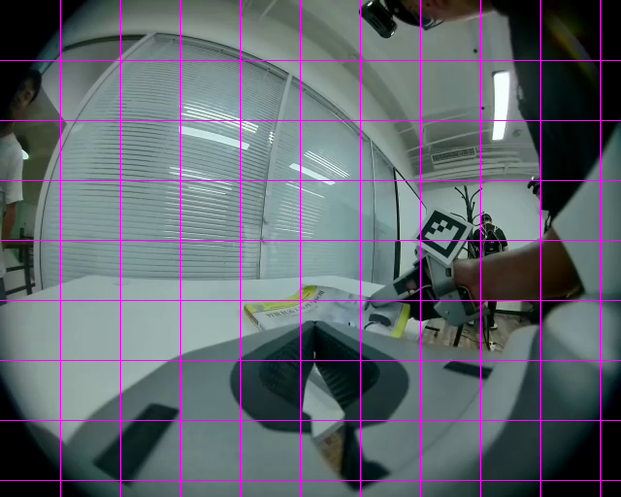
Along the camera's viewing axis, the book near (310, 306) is 302 millimeters out.
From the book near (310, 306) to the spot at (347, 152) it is 1259 millimeters.
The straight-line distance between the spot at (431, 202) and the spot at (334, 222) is 2769 millimeters.
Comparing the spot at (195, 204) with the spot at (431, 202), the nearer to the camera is the spot at (195, 204).
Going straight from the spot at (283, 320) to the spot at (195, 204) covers 567 millimeters.
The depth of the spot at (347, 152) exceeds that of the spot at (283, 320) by 857 millimeters.
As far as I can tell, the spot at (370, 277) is 1305 millimeters from the camera.
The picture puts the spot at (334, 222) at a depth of 976 millimeters.
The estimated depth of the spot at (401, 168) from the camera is 1956 millimeters.
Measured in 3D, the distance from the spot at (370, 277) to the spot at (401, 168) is 1904 millimeters.
